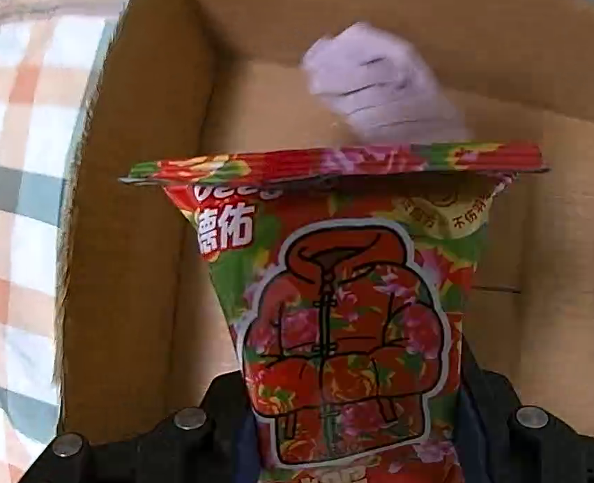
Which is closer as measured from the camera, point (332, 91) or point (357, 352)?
point (357, 352)

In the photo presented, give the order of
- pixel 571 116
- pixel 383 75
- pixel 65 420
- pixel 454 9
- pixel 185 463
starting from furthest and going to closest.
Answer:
1. pixel 571 116
2. pixel 383 75
3. pixel 454 9
4. pixel 65 420
5. pixel 185 463

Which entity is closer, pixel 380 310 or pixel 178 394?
pixel 380 310

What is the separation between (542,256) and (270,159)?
212 millimetres

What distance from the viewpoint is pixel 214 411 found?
0.288 feet

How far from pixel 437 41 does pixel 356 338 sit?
0.541 ft

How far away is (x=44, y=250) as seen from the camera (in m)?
0.240

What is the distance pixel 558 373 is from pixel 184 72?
27.4 centimetres

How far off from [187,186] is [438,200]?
5.3cm

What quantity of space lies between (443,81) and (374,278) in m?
0.185

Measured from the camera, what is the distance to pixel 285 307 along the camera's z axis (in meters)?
0.086

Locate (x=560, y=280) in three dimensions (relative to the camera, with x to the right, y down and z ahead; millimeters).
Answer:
(159, 26, 226)

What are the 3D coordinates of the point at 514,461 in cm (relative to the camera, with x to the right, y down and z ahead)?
(4.0, 4.3, 6.7)

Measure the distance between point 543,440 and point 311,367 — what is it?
1.96 inches

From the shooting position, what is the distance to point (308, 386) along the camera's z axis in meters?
0.086

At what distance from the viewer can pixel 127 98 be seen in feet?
0.498

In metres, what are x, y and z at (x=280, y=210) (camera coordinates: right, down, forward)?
(-0.003, -0.006, 0.086)

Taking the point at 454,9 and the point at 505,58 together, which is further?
the point at 505,58

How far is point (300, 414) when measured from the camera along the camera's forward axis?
86 mm

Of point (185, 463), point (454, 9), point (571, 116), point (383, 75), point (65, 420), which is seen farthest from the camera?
point (571, 116)

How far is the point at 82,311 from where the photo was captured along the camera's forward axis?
144mm

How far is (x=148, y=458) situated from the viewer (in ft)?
0.225

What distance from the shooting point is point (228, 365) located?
9.20 inches
